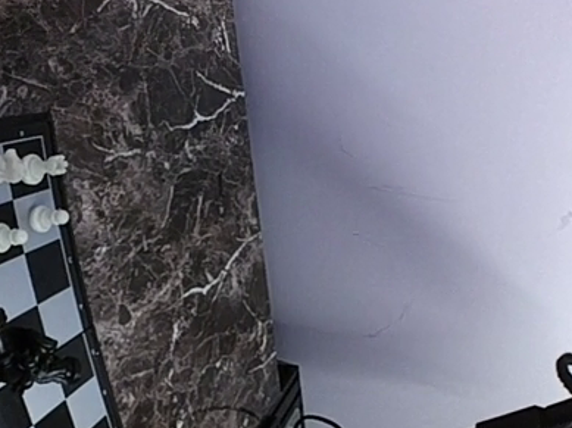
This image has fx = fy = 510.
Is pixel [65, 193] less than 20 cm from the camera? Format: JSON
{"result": false}
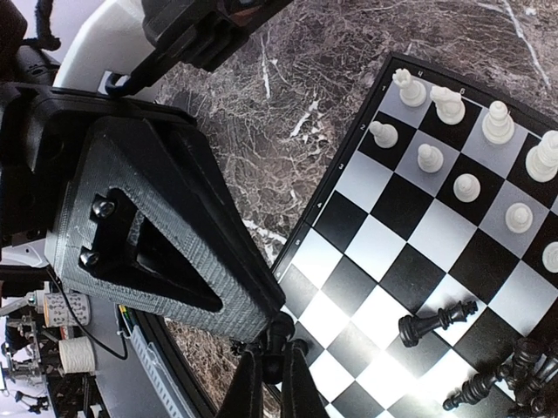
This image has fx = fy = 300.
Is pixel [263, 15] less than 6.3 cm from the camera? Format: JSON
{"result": false}
